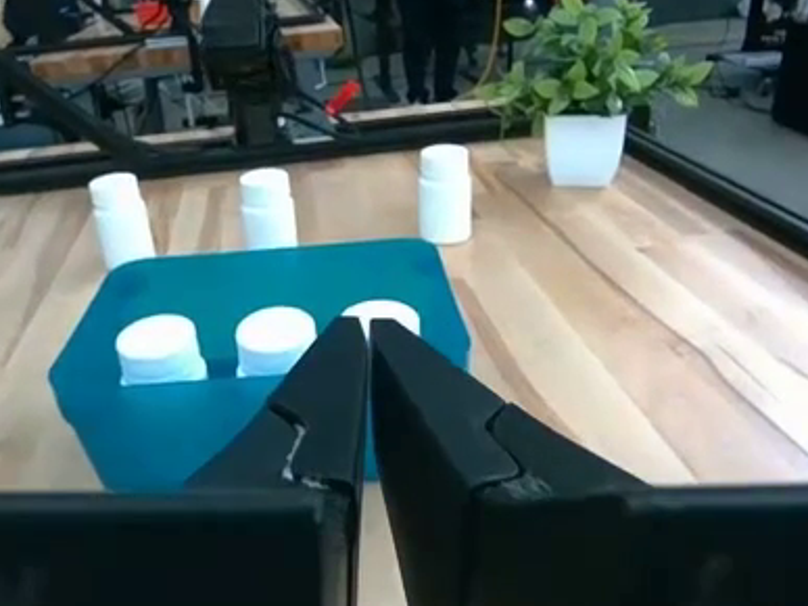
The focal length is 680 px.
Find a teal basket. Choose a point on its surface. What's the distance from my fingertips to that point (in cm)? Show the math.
Where the fingertips would meet: at (377, 357), depth: about 10.9 cm
Teal basket: at (153, 429), depth: about 29.1 cm
Ahead = object depth - fingertip depth = 29.1 - 10.9 = 18.2 cm
Right of the fingertips: about -7.8 cm
Down from the fingertips: about 6.2 cm
Distance = sqrt(ahead^2 + right^2 + down^2) = sqrt(18.2^2 + (-7.8)^2 + 6.2^2) = 20.7 cm
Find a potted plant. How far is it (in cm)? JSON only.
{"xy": [593, 67], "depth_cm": 55.5}
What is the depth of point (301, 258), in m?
0.392
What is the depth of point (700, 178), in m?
0.581
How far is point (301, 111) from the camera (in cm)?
77.6
